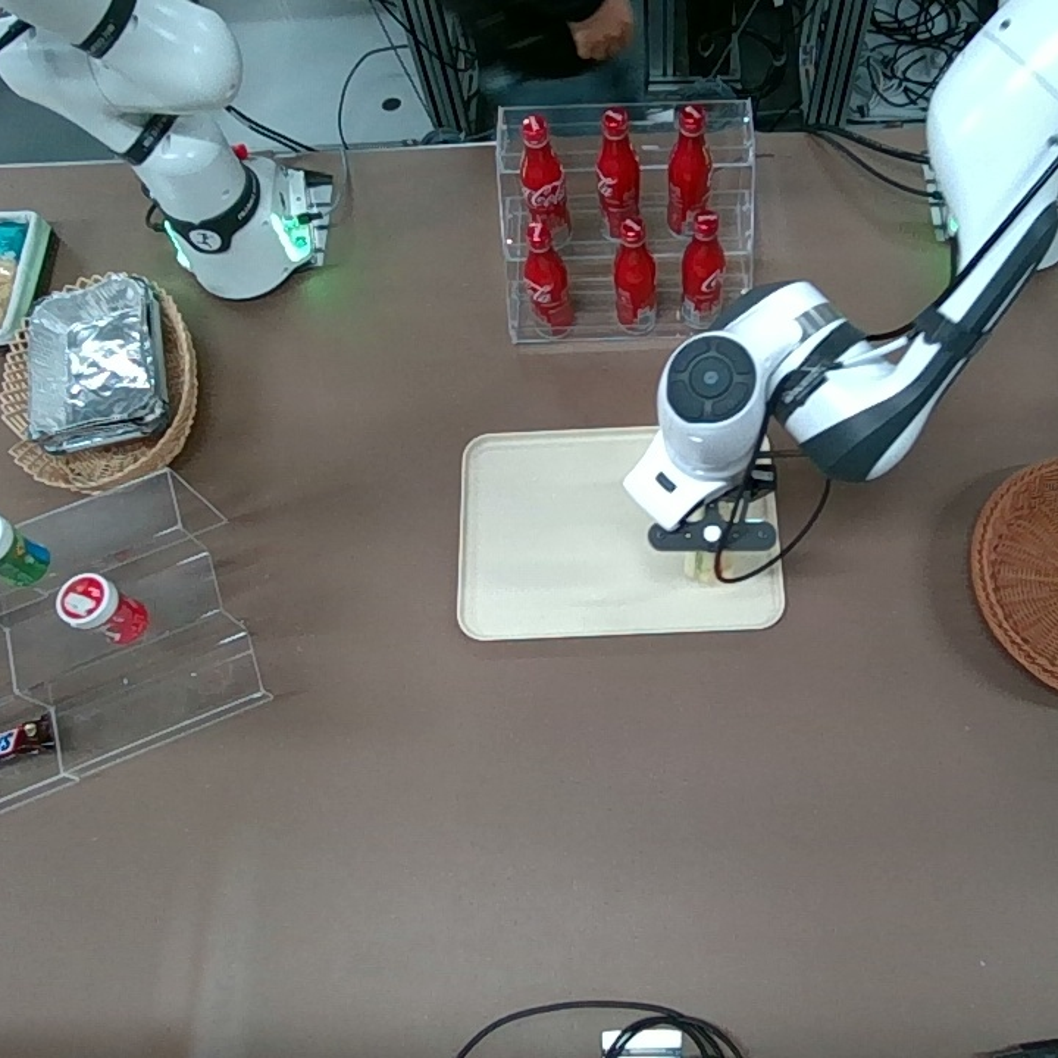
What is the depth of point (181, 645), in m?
1.124
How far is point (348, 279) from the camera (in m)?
1.310
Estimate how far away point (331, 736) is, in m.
1.072
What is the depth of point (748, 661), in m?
1.083
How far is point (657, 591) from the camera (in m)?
1.116
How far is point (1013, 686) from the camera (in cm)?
105.8
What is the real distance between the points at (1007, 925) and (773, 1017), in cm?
25.1
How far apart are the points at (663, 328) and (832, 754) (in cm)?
56.7
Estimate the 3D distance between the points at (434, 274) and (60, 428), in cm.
49.5
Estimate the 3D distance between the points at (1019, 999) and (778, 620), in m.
0.438
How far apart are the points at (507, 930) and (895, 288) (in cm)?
90.5
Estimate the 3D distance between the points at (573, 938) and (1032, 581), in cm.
62.7
